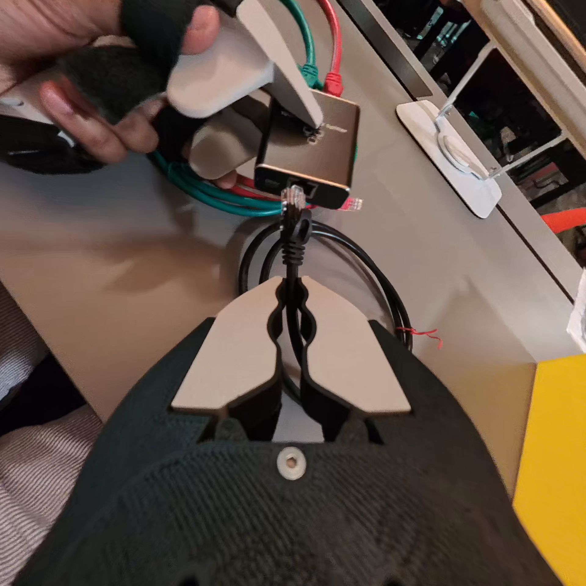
How far are the surface at 308,155 and the white stand at 443,158 from each other? Answer in mm.
385 mm
How far are the surface at 377,43 and the yellow panel at 551,443 from each other? Answer in mm.
650 mm
How far are the surface at 48,191 and the switch at 309,142 from each other? Answer in mm.
147 mm
How far are the surface at 524,484 and the surface at 387,221 from each other? Answer in mm.
267 mm
How far are the surface at 478,534 and the surface at 323,494 from each other? Answer in mm.
26 mm
What's the distance from my viewpoint to the switch at 309,142? Answer in mm.
131 mm
Distance of the white stand at 443,158 from the lens? Answer in mm.
397 mm
In this picture, how far from the camera is the yellow panel at 551,443? Answer in mm.
218 mm
